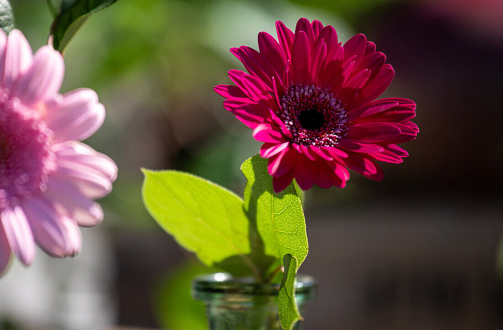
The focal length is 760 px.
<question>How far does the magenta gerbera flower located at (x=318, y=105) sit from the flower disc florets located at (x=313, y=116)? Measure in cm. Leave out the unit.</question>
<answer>0.5</answer>
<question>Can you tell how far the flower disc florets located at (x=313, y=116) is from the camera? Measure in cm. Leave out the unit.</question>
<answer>27.9</answer>
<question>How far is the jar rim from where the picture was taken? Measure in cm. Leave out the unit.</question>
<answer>31.1</answer>
